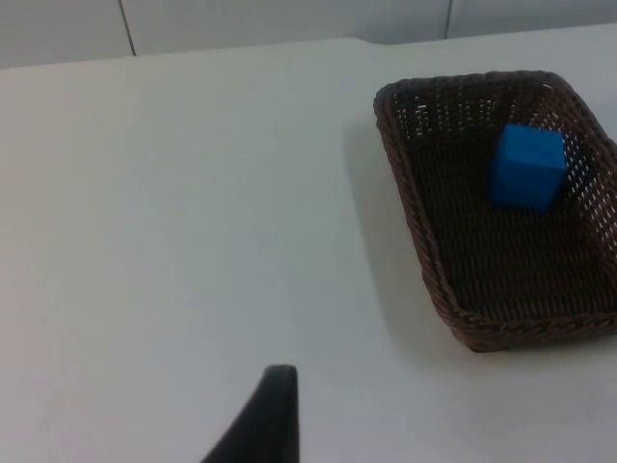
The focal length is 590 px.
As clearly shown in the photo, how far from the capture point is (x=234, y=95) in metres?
0.670

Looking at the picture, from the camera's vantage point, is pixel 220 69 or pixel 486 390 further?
pixel 220 69

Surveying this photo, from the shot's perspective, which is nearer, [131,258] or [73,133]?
[131,258]

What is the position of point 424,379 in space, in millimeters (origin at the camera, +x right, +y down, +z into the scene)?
(83, 101, 437)

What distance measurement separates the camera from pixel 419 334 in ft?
1.516

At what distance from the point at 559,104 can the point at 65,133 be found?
496 mm

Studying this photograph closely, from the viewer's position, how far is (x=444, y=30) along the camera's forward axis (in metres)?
0.771

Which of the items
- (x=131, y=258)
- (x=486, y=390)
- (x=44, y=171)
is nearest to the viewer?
(x=486, y=390)

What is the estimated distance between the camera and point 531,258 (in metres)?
0.499

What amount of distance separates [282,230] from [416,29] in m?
0.382

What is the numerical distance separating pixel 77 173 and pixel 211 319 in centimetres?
22.8

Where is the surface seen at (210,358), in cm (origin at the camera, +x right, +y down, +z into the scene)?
(-7.7, 8.8, 44.8)

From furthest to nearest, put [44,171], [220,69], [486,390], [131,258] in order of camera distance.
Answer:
[220,69] > [44,171] > [131,258] > [486,390]

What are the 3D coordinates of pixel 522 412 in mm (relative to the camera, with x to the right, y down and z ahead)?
(148, 120, 420)

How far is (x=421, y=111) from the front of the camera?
57.6 centimetres

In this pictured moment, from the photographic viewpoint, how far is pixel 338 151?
1.986 ft

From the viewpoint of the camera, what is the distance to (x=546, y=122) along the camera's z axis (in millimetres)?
580

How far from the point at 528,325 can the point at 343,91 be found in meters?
0.379

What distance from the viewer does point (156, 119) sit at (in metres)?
0.641

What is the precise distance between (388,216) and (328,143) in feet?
0.388

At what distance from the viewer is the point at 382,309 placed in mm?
478

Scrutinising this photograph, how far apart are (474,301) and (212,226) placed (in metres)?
0.237

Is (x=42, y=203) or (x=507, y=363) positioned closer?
(x=507, y=363)
